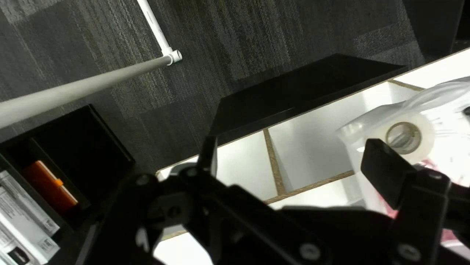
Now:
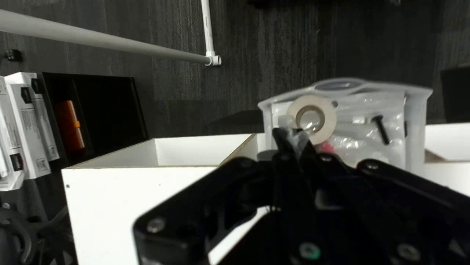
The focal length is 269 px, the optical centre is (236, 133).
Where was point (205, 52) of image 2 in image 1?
[161, 51]
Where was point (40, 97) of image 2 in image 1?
[6, 174]
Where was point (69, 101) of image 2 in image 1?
[38, 162]
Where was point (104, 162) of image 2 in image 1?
hidden
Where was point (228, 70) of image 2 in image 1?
[192, 61]
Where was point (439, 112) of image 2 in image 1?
[408, 36]
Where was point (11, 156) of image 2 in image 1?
[9, 254]
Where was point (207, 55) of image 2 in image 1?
[164, 54]
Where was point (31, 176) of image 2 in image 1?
[41, 262]
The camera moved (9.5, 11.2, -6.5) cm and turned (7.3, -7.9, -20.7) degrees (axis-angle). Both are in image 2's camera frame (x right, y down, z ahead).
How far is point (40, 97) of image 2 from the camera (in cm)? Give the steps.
Same point in image 1: (6, 174)
Lens distortion: small
Without the rotation = (6, 174) rotated by (-7.3, 7.9, 20.7) degrees = (56, 132)
Shift in y = 132 - 97 = 35 px
Pixels from centre = 132 - 133 = -1 px
Depth = (focal length × move down - pixels from centre × move ahead) / shift = (269 × 11.2 - (-1) × (-6.5)) / 35 = (3012.8 - 6.5) / 35 = 3006.3 / 35 = 85.9 cm
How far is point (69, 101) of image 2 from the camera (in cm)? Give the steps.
Same point in image 1: (38, 162)
Lens distortion: small
Without the rotation = (38, 162) rotated by (-7.3, 7.9, 20.7) degrees = (85, 132)
Shift in y = 132 - 101 = 31 px
Pixels from centre = 132 - 133 = -1 px
Depth = (focal length × move down - pixels from centre × move ahead) / shift = (269 × 11.2 - (-1) × (-6.5)) / 31 = (3012.8 - 6.5) / 31 = 3006.3 / 31 = 97.0 cm
